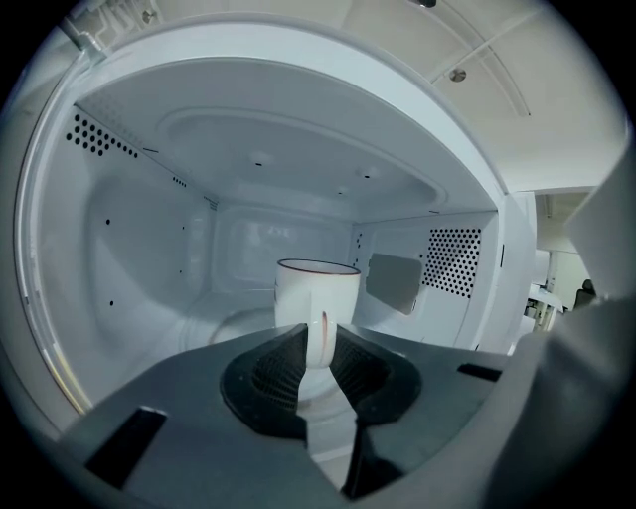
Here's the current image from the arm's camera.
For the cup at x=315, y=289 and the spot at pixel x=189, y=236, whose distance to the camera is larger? The spot at pixel x=189, y=236.
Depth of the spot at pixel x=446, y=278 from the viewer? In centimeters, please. 12.3 centimeters.
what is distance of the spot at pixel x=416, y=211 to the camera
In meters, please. 0.153 meters.
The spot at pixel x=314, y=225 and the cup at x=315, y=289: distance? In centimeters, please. 21.6 centimeters.
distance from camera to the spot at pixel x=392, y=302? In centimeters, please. 19.4 centimeters.
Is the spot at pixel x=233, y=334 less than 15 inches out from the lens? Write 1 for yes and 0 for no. 1
